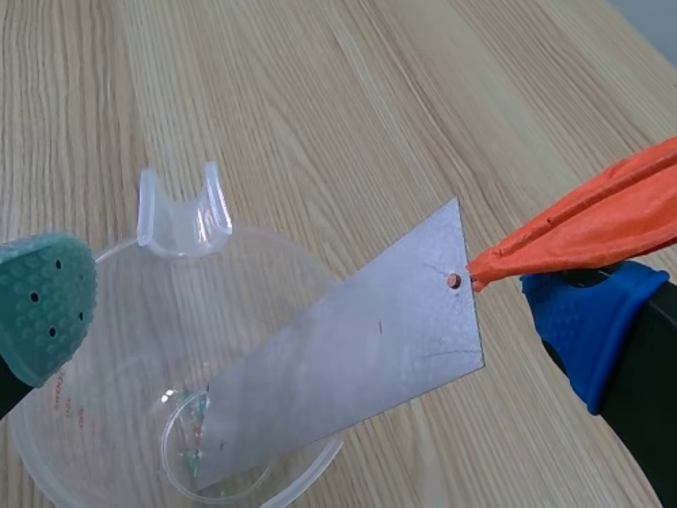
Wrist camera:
camera depth of the spot at column 213, row 7: 38.2 centimetres
how much farther the spot at column 12, row 152 is than the spot at column 247, row 332: 4.5 centimetres
nearest to cam (the grey metal sheet at column 352, row 357|the spot at column 624, row 386): the spot at column 624, row 386
depth at the spot at column 457, row 398: 23.7 centimetres
the spot at column 261, row 106 depth from viewpoint: 33.0 centimetres
distance the grey metal sheet at column 352, row 357 to the spot at column 247, row 332: 12.3 centimetres
direct distance the spot at column 261, row 106–the spot at column 387, row 59: 10.1 centimetres
